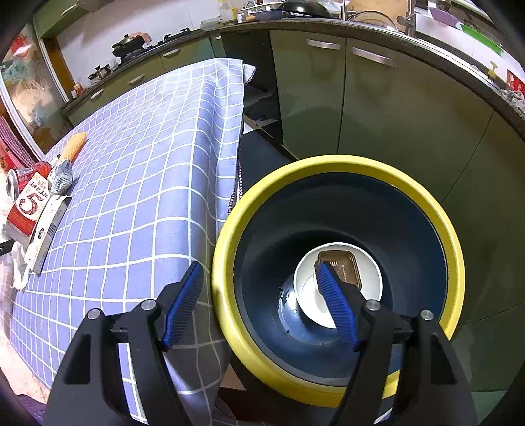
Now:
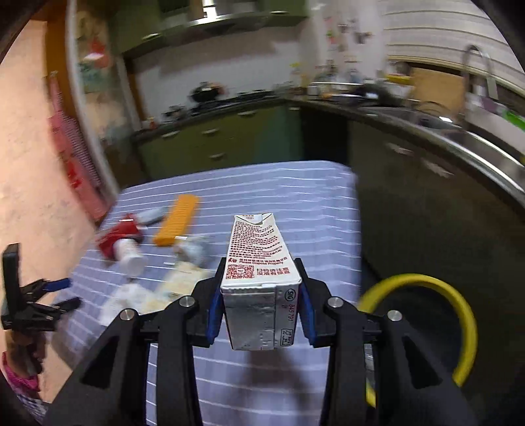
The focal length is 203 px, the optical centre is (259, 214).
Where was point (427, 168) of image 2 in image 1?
[357, 55]
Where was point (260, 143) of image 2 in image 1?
hidden
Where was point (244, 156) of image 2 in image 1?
hidden
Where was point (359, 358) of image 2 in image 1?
on the gripper
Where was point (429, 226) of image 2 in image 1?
[372, 124]
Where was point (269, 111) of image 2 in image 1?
[194, 46]
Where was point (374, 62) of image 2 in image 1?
out of view
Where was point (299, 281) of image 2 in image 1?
moved
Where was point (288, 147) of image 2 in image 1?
hidden
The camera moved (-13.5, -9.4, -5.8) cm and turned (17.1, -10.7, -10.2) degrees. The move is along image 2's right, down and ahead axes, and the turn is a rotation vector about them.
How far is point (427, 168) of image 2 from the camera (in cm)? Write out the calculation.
Same point in image 1: (357, 55)
Lens distortion: too large to triangulate
Depth ≈ 46.2 cm
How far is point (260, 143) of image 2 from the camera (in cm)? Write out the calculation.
Same point in image 1: hidden, so can't triangulate
Depth ≈ 162.5 cm
